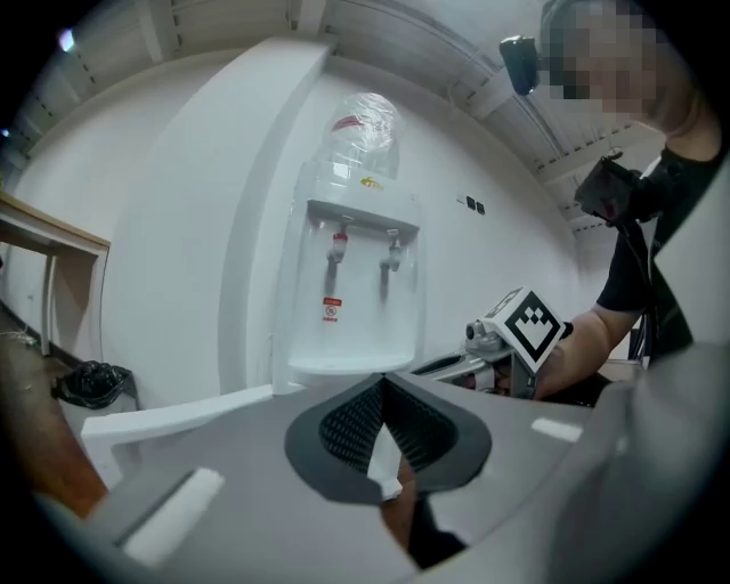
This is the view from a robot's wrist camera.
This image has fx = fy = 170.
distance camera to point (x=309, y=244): 0.309 meters
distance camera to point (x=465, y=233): 1.127 meters
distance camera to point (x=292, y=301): 0.269 meters
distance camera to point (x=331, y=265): 0.326 meters
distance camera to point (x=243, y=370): 0.517 meters
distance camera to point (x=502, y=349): 0.144 meters
